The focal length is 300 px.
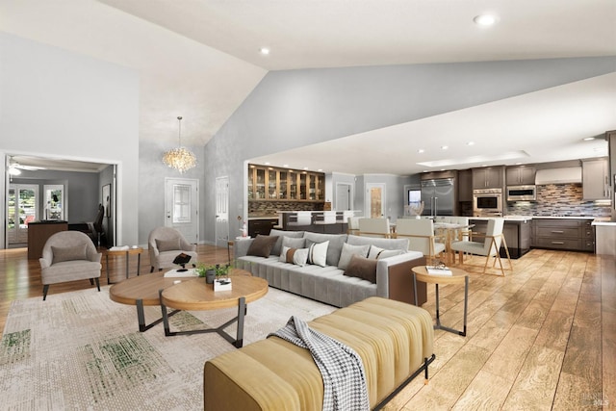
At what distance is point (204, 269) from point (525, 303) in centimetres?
373

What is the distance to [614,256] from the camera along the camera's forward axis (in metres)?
6.34

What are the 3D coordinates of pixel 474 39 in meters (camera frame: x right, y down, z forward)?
(1.63, -1.62, 2.89)

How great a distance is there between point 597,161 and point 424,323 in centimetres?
819

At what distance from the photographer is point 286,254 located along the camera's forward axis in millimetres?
4285

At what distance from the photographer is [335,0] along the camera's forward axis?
2525mm

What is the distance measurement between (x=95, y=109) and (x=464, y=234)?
24.2 feet

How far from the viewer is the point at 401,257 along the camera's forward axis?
3184 mm

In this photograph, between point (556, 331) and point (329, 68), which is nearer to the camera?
point (556, 331)

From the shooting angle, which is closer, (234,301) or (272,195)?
(234,301)

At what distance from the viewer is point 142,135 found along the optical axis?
8.30 meters

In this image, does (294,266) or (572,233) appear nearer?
(294,266)

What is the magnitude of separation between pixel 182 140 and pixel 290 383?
893 centimetres

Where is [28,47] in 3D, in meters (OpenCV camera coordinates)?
(-4.44, -2.51, 4.70)

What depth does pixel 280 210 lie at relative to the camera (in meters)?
9.86

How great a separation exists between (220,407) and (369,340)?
79 cm

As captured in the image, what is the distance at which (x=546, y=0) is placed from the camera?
6.55 feet

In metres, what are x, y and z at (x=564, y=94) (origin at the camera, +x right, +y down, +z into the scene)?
(2.79, -1.20, 3.21)

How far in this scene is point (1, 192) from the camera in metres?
4.63

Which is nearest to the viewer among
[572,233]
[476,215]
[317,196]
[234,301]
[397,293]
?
[234,301]

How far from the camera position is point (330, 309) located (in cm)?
339

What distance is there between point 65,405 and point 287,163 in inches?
277

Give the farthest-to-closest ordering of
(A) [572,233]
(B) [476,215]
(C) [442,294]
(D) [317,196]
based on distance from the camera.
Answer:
(D) [317,196] → (B) [476,215] → (A) [572,233] → (C) [442,294]
